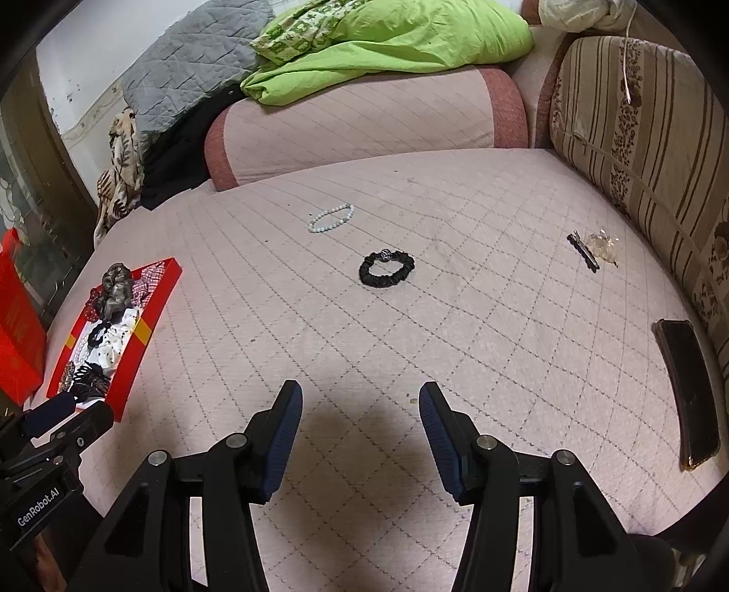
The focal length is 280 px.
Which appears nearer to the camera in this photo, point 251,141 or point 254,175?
point 251,141

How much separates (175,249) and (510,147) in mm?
745

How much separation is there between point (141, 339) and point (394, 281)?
1.064ft

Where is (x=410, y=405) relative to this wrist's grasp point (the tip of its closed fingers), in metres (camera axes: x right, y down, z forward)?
(0.037, 0.032, 0.070)

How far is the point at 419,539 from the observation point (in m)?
0.136

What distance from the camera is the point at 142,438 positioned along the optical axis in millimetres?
206

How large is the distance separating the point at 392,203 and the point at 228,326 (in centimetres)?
27.4

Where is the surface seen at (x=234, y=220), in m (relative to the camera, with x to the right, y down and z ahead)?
(-0.223, -0.167, 0.447)

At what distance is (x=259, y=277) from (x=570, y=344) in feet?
1.136

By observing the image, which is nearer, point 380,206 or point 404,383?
point 404,383

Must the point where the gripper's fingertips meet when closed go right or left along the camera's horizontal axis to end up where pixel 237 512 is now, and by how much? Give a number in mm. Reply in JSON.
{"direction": "left", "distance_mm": 30}

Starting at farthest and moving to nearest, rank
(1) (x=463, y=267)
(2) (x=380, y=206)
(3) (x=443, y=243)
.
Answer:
(2) (x=380, y=206)
(3) (x=443, y=243)
(1) (x=463, y=267)

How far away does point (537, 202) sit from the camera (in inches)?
12.91

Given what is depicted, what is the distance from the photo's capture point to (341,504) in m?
0.160

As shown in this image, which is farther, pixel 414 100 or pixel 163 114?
pixel 163 114

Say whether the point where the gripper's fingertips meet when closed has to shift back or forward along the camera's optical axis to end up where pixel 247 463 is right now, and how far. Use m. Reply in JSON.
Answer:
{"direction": "back", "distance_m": 0.059}

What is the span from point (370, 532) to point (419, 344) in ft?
0.504

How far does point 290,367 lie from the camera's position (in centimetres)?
24.1

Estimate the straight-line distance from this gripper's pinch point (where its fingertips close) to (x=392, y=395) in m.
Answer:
0.086

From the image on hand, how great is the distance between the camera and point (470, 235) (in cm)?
30.5

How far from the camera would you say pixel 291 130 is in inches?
20.18

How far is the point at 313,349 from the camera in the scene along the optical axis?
9.84 inches

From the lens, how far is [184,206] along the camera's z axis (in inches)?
22.80

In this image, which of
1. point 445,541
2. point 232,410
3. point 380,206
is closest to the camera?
point 445,541

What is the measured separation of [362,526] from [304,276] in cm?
25.9

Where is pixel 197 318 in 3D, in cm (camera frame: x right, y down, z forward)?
(-20.0, 0.6, 30.6)

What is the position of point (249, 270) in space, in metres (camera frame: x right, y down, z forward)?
(-0.143, -0.056, 0.344)
